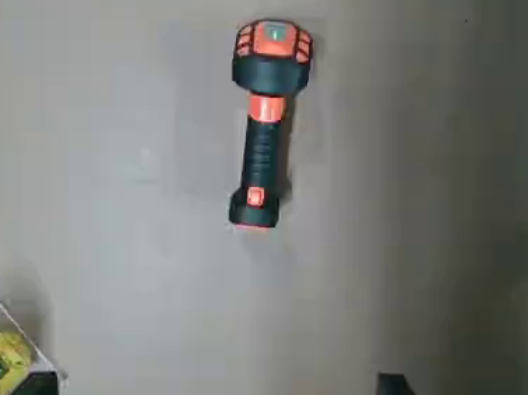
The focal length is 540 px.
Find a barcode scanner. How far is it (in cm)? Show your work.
Pixel: (261, 130)
Edges: (260, 228), (275, 19)
Span in pixels = √((275 − 260)² + (228 − 19)²) = 210 px
Physical span ≈ 19.3 cm
Distance from the camera = focal length × physical span / span in pixels = 540 × 19.3 / 210 = 49.6 cm
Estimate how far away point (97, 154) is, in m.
0.568
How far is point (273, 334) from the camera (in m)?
0.608
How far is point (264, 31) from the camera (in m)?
0.479
